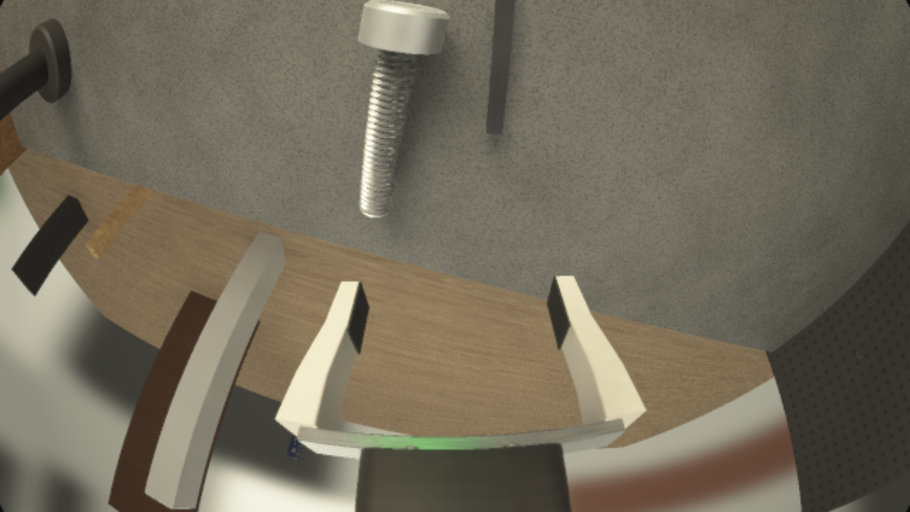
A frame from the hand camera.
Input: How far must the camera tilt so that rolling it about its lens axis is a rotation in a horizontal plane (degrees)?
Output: 47
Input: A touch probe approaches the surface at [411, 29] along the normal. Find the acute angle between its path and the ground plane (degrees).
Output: 69
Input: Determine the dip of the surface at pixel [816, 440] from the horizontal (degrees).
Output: 90
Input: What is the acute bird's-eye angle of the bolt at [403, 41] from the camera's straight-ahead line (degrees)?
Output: 10
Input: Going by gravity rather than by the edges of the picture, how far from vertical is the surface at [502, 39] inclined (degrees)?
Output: 90
